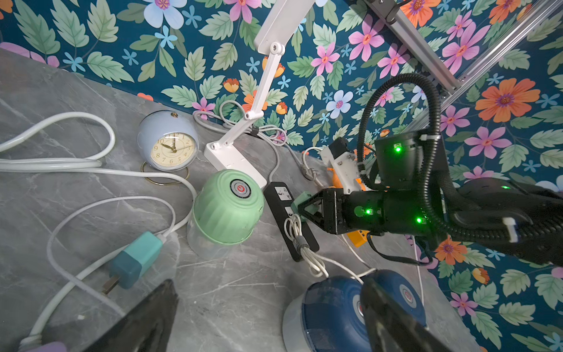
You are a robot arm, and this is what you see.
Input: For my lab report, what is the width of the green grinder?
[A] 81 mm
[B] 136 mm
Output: A
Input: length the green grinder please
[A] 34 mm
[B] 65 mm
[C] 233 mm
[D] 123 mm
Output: D
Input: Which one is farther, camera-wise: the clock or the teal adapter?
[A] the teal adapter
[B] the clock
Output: B
